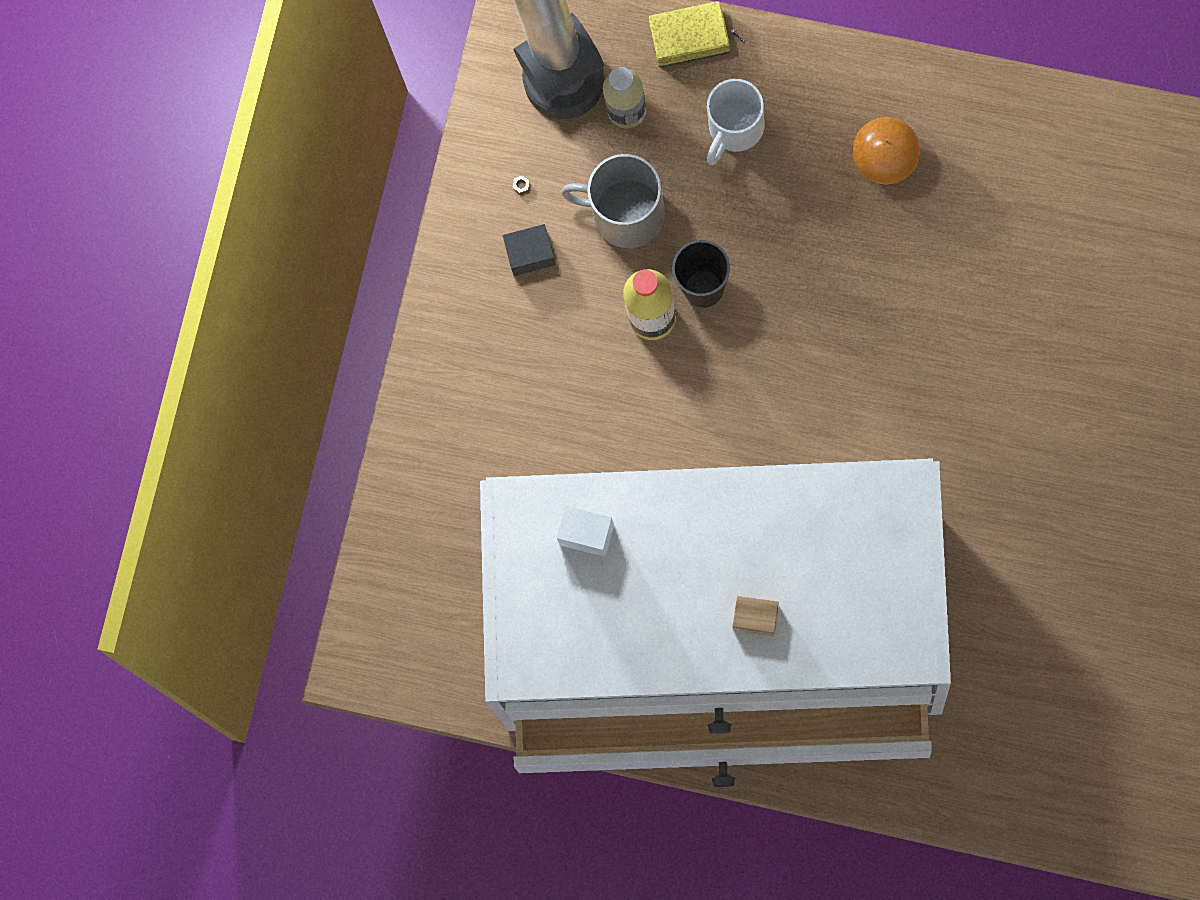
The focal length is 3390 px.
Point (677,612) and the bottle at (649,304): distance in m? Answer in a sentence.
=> The distance from point (677,612) to the bottle at (649,304) is 0.43 meters.
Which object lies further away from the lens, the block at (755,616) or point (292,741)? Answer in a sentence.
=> For the block at (755,616) versus point (292,741), the deeper object is point (292,741).
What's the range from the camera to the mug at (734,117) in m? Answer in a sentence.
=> The range from the camera to the mug at (734,117) is 4.29 meters.
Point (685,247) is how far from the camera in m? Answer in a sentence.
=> From the viewpoint of this photo, point (685,247) is 4.16 meters away.
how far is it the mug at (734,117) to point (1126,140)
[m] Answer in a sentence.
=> From the mug at (734,117) to point (1126,140) it is 0.49 meters.
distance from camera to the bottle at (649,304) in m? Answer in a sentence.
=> In camera coordinates, the bottle at (649,304) has a depth of 4.10 meters.
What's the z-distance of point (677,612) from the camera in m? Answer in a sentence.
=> Seen from the camera, point (677,612) lies at a depth of 3.88 meters.
